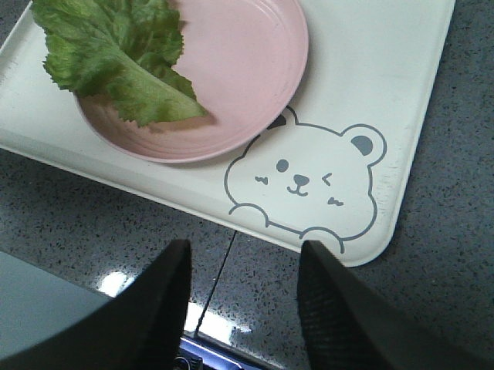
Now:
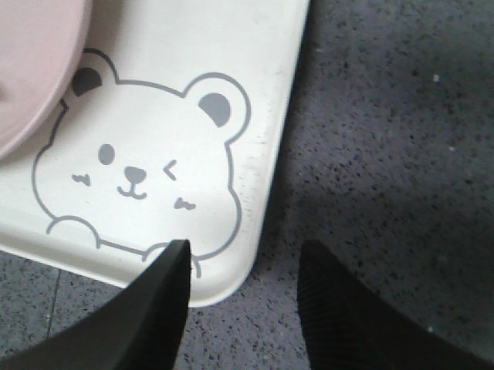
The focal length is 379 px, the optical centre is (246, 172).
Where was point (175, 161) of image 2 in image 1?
[331, 173]
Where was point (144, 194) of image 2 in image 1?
[306, 193]
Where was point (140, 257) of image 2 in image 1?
[298, 235]
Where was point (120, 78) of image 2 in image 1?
[299, 121]
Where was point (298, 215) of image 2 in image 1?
[416, 217]
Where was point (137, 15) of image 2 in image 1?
[314, 88]
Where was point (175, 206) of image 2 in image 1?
[328, 203]
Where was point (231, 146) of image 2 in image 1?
[371, 167]
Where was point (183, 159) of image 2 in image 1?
[336, 173]
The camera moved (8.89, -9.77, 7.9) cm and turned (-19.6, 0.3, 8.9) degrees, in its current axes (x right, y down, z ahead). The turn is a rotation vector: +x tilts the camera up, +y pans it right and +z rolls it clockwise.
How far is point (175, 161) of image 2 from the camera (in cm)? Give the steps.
Same point in image 1: (331, 173)
Lens distortion: small
Corrected for the turn = (331, 173) rotated by (19.6, -0.3, -8.9) degrees = (323, 24)
Parallax in x = 323 - 175 = 148 px
Pixels from centre = 323 - 246 = 77 px
Depth = (focal length × move right - pixels from centre × move ahead) / parallax = (379 × 8.89 - 77 × 7.9) / 148 = (3369.31 - 608.3) / 148 = 2761.01 / 148 = 18.7 cm
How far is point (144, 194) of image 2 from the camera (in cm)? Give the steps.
Same point in image 1: (306, 193)
Lens distortion: small
Corrected for the turn = (306, 193) rotated by (19.6, -0.3, -8.9) degrees = (299, 51)
Parallax in x = 299 - 144 = 155 px
Pixels from centre = 299 - 246 = 53 px
Depth = (focal length × move right - pixels from centre × move ahead) / parallax = (379 × 8.89 - 53 × 7.9) / 155 = (3369.31 - 418.7) / 155 = 2950.61 / 155 = 19.0 cm
